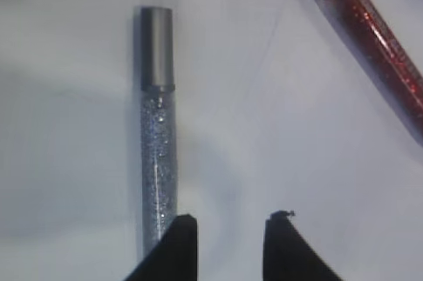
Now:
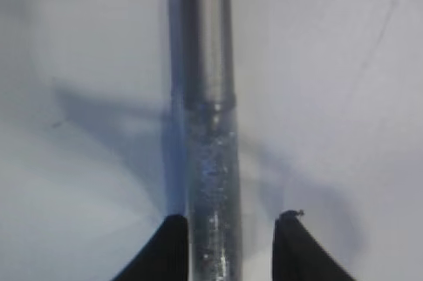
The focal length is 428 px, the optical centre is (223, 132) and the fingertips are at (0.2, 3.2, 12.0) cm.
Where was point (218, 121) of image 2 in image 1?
[162, 100]
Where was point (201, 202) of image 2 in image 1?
[149, 154]
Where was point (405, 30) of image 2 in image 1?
[284, 41]
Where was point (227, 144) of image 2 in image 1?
[168, 115]
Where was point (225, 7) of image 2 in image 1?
[169, 28]
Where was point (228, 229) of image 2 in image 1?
[168, 173]
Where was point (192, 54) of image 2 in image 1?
[146, 55]
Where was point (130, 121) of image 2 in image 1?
[104, 96]
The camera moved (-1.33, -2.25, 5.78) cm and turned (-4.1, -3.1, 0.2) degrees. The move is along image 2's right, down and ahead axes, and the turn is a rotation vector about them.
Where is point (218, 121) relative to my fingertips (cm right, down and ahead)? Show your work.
Match in image 1: (162, 100)
Lens distortion: small
With the camera's turn undone = (162, 100) rotated by (4.1, 3.1, -0.2) degrees = (185, 69)
Parallax in y = 69 − 121 = -52 px
Pixels from centre = 69 − 132 = -63 px
Depth = (focal length × move down − pixels from centre × move ahead) ÷ parallax = (428 × (-2.25) − (-63) × 5.78) ÷ (-52) = (-963 − (-364.14)) ÷ (-52) = -598.86 ÷ (-52) = 11.5 cm
Right of the camera = (x − centre x) × depth ÷ focal length = (218 − 223) × 11.5 ÷ 428 = -0.1 cm
Down from the camera = (y − centre y) × depth ÷ focal length = (121 − 132) × 11.5 ÷ 428 = -0.3 cm
Offset = (right, down, depth) − fingertips = (-0.1, -0.3, 11.5) − (0.2, 3.2, 12.0) = (-0.3, -3.5, -0.5) cm
Would the fingertips close on that exact spot? no
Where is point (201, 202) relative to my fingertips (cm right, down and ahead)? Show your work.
Match in image 1: (149, 154)
Lens distortion: small
With the camera's turn undone = (149, 154) rotated by (4.1, 3.1, -0.2) degrees = (173, 124)
Parallax in y = 124 − 202 = -78 px
Pixels from centre = 124 − 132 = -8 px
Depth = (focal length × move down − pixels from centre × move ahead) ÷ parallax = (428 × (-2.25) − (-8) × 5.78) ÷ (-78) = (-963 − (-46.24)) ÷ (-78) = -916.76 ÷ (-78) = 11.8 cm
Right of the camera = (x − centre x) × depth ÷ focal length = (201 − 223) × 11.8 ÷ 428 = -0.6 cm
Down from the camera = (y − centre y) × depth ÷ focal length = (202 − 132) × 11.8 ÷ 428 = 1.9 cm
Offset = (right, down, depth) − fingertips = (-0.6, 1.9, 11.8) − (0.2, 3.2, 12.0) = (-0.8, -1.3, -0.2) cm
Would the fingertips close on that exact spot? maybe
